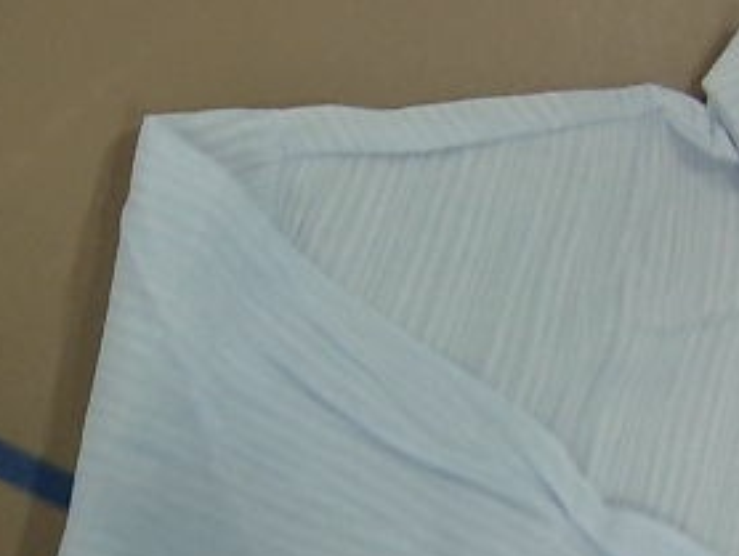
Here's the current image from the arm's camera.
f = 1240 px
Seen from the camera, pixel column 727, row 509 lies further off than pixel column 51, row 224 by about 56 mm.
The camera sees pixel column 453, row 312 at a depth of 397 mm.
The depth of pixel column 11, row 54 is 367 mm.
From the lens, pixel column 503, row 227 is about 411 mm away.
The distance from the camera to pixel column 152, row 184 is 371 mm.
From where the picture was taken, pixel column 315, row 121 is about 397 mm away.
